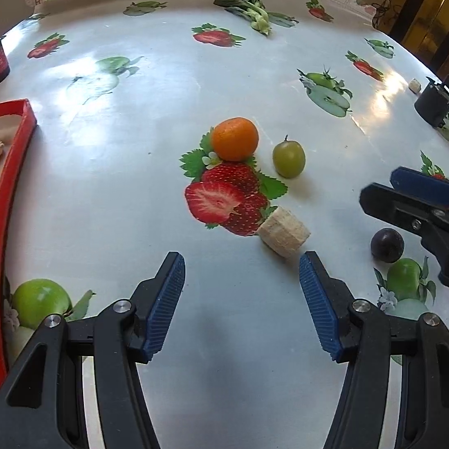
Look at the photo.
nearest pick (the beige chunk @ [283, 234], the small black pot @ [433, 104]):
beige chunk
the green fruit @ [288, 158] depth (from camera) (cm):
18.1
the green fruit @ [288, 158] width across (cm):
2.8
